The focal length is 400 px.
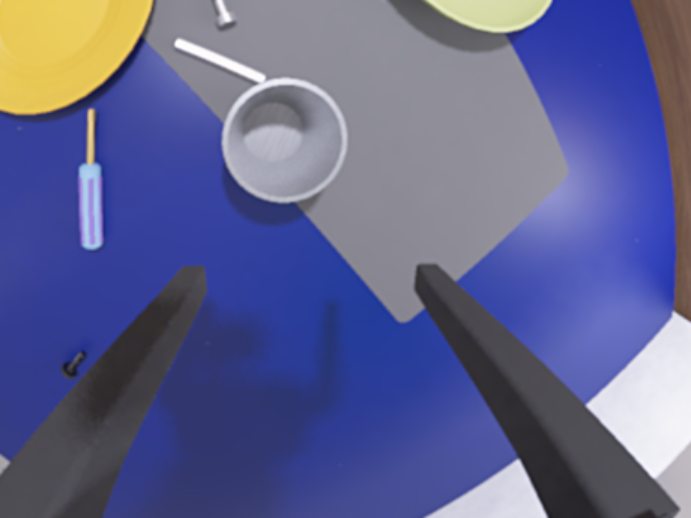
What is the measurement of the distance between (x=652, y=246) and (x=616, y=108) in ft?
0.832

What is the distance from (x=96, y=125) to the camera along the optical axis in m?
0.259

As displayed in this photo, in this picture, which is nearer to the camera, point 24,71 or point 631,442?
point 24,71

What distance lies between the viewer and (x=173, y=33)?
24.9 centimetres

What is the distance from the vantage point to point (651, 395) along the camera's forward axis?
547 mm

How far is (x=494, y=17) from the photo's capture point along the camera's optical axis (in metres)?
0.287

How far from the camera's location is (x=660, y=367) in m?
0.571

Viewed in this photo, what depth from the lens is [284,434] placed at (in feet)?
1.422

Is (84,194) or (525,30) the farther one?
(525,30)

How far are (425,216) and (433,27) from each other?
17.5 centimetres

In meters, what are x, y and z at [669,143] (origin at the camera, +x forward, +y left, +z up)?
(0.457, -0.512, 0.176)

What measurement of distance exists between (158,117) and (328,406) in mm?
347

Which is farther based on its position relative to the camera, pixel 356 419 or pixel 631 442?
pixel 631 442

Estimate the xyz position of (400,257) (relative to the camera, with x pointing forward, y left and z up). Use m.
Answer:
(0.378, -0.053, 0.001)

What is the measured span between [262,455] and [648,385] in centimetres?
68.3

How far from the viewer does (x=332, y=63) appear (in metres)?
0.293

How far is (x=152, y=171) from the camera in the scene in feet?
0.942
